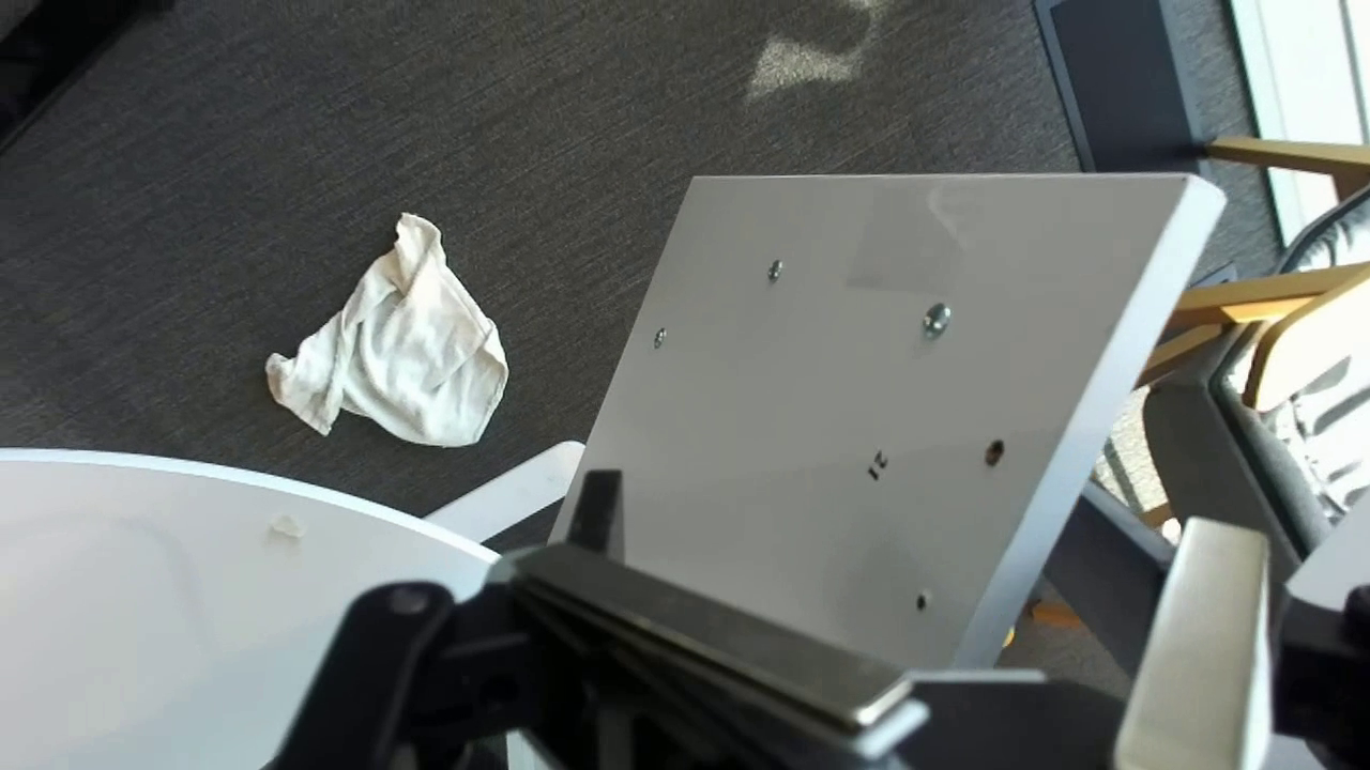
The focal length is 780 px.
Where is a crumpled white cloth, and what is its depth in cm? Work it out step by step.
Position in the image: (401, 341)
Edge pixels: (345, 304), (482, 432)
Apparent span = sqrt((482 - 345)^2 + (432 - 304)^2) = 187 px
Actual span ≈ 27.2 cm
Depth = focal length * actual span / apparent span = 780 * 27.2 / 187 = 113.5 cm
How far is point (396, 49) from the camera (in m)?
1.067
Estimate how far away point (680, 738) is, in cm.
8.3
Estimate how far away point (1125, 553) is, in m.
0.129
